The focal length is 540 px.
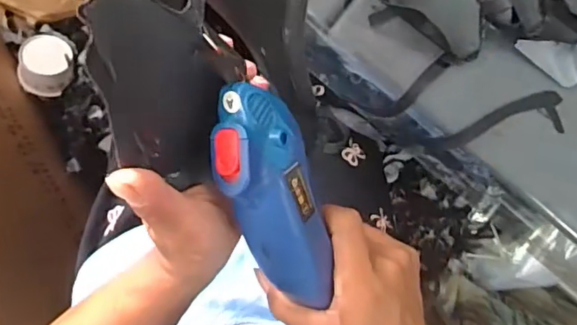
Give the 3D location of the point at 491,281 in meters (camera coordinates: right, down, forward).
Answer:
(0.454, 0.267, 1.190)

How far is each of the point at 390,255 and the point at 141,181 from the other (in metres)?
0.154

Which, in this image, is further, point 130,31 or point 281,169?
point 281,169

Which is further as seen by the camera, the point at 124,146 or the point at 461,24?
the point at 461,24

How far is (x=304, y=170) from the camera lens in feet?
0.902

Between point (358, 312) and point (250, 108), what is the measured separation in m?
0.129

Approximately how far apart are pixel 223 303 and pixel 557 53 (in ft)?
1.174

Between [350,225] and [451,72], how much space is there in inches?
7.36

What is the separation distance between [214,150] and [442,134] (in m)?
0.233

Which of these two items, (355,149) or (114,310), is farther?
(355,149)

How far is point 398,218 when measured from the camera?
1.092m

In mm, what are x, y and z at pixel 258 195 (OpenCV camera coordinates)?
(-14, 16, 261)

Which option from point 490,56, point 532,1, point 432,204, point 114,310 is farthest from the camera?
point 432,204

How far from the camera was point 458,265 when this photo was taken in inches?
43.69

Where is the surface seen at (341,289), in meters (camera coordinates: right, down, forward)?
(0.029, 0.070, 0.296)

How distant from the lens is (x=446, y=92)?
1.393 feet

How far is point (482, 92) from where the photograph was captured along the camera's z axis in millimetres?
424

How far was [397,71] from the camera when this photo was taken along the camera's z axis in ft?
1.363

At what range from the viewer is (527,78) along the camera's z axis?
42.0cm

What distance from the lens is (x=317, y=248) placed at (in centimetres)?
29.0

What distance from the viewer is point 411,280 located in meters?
0.315

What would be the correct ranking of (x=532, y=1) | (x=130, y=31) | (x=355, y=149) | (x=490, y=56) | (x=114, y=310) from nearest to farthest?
(x=130, y=31)
(x=114, y=310)
(x=532, y=1)
(x=490, y=56)
(x=355, y=149)
